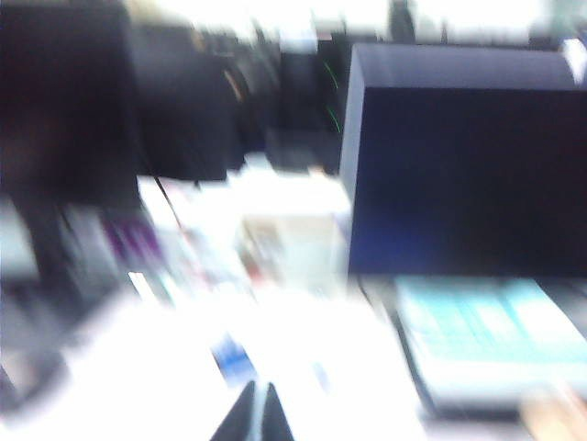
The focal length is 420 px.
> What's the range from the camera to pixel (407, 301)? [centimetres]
72.1 cm
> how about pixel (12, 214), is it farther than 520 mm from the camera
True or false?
true
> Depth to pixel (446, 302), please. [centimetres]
72.1 cm
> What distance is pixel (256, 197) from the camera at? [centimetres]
94.8 cm
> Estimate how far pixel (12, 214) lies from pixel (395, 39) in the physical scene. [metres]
0.703 m
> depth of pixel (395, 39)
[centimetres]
48.8 cm
